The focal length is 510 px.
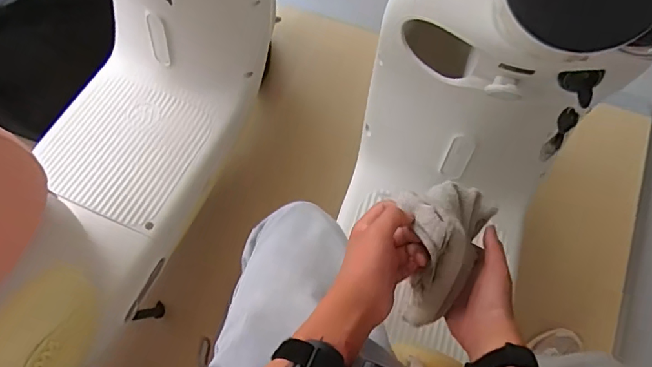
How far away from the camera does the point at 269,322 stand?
1.621 ft

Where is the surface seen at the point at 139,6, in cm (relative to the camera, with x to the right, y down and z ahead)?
(-35.8, -34.0, 97.4)

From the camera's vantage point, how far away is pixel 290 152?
161.4cm

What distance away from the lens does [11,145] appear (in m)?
0.66

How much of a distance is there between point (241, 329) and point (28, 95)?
1.06m

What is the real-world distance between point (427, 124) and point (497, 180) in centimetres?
17.6

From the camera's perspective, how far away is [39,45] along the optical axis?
1.23 m

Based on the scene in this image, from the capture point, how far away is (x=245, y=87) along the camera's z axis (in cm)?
110.3

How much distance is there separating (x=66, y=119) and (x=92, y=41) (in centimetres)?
36.4

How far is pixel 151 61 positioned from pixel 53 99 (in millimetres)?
429

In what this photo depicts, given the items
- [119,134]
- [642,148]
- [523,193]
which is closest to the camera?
[523,193]

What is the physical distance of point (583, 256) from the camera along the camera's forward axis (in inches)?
53.65

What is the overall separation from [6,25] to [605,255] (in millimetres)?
1563

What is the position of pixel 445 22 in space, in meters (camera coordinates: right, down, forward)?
(0.135, -0.183, 0.575)

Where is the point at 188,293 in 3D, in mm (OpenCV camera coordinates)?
(-367, 293, 1354)

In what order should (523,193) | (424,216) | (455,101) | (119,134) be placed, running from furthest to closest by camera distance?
(119,134) → (523,193) → (455,101) → (424,216)

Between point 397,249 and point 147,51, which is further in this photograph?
point 147,51

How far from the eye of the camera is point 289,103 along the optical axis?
1559 mm

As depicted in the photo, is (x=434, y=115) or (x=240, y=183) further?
(x=240, y=183)

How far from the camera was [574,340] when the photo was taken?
3.813 feet

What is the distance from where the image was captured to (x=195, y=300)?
1.36 m

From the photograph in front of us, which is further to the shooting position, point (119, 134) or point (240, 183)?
point (240, 183)

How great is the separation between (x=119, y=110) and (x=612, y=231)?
1260 mm
